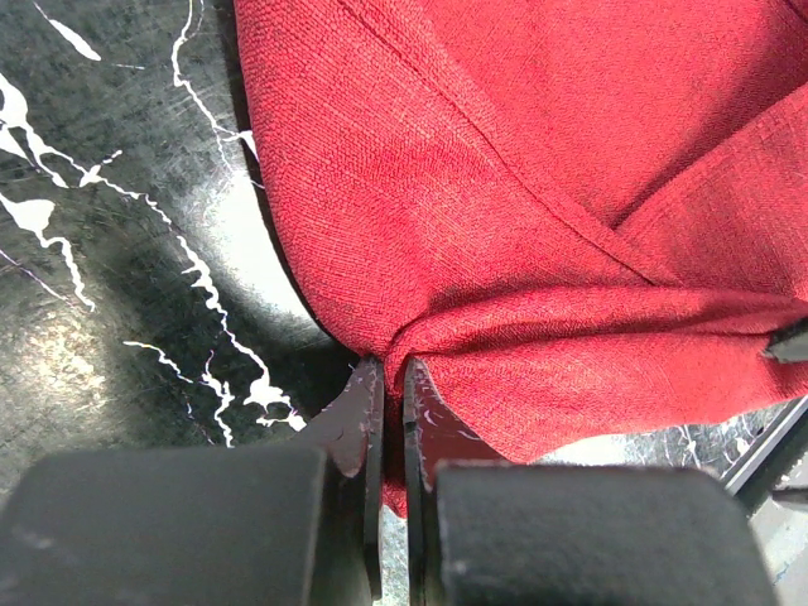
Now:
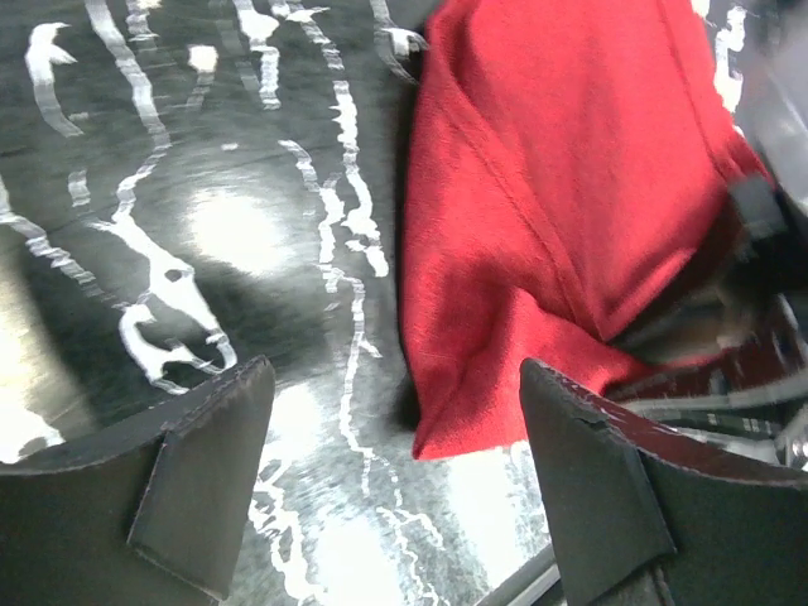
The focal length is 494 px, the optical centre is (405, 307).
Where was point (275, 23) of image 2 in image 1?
[51, 203]
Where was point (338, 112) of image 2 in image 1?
[186, 278]
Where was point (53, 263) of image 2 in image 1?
out of view
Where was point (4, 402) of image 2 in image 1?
out of view
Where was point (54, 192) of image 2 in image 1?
out of view
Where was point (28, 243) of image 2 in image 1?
out of view
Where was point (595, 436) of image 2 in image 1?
on the gripper
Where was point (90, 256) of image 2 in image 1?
out of view
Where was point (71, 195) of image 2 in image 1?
out of view
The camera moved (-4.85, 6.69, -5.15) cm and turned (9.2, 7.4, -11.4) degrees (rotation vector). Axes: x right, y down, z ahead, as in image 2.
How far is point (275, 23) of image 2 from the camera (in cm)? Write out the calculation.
In image 1: (51, 203)
Lens distortion: small
Without the rotation = (51, 203) rotated by (-9.2, -7.4, 11.4) degrees = (-18, 198)
Shift in x = -18 - 275 = -293 px
Pixels from centre = -18 - 405 = -423 px
Depth = (focal length × move right - pixels from centre × move ahead) / shift = (494 × (-4.85) - (-423) × (-5.15)) / (-293) = (-2395.9 - 2178.45) / (-293) = -4574.35 / (-293) = 15.6 cm
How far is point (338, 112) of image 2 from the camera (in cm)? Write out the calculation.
In image 1: (186, 278)
Lens distortion: small
Without the rotation = (186, 278) rotated by (-9.2, -7.4, 11.4) degrees = (109, 306)
Shift in x = 109 - 338 = -229 px
Pixels from centre = 109 - 405 = -296 px
Depth = (focal length × move right - pixels from centre × move ahead) / shift = (494 × (-4.85) - (-296) × (-5.15)) / (-229) = (-2395.9 - 1524.4) / (-229) = -3920.3 / (-229) = 17.1 cm
